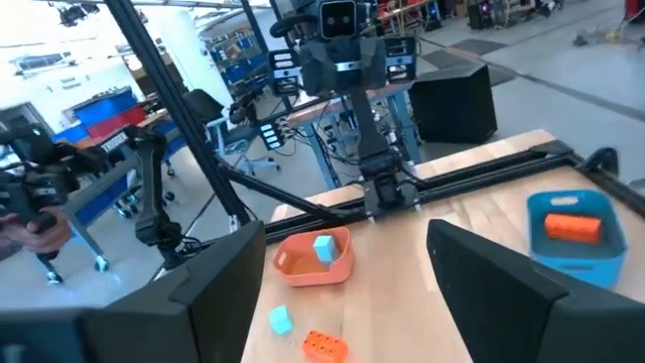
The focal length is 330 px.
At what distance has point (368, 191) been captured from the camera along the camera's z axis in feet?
2.61

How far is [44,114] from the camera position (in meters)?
4.26

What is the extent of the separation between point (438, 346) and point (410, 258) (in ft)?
0.58

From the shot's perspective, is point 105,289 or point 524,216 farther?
point 105,289

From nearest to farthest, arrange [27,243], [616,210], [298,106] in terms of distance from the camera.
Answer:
1. [616,210]
2. [27,243]
3. [298,106]

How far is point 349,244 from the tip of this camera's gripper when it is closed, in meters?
0.51

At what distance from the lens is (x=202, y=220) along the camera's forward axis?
312.9cm

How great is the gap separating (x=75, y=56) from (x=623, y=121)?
5.84 m

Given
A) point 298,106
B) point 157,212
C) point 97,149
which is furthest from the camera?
point 298,106

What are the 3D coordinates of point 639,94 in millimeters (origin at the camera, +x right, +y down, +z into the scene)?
(2254, -594, 2289)

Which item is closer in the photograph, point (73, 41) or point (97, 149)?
point (97, 149)

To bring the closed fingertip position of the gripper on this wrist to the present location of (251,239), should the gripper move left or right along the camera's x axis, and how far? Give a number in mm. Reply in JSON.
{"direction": "left", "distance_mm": 30}

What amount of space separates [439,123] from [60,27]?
4.85 metres

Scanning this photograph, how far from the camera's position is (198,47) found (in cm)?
439.8

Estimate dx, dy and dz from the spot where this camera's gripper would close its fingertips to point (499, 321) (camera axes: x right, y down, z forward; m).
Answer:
(0.029, 0.013, -0.038)

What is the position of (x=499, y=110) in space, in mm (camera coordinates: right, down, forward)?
(1593, -607, 2892)

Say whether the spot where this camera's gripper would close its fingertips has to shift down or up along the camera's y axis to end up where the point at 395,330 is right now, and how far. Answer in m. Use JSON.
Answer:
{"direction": "down", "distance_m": 0.204}

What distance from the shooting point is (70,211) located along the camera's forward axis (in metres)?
2.85

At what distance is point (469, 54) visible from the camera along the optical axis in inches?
179.15

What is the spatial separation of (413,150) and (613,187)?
157.0 cm

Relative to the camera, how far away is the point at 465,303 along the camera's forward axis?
0.09 m

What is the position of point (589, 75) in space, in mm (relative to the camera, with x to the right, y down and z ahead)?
(2354, -906, 2832)

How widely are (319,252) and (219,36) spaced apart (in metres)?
4.81

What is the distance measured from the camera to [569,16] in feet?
15.19

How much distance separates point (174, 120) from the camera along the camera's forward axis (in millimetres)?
688

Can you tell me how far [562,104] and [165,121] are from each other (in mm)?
3877

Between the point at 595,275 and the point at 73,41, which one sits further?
the point at 73,41
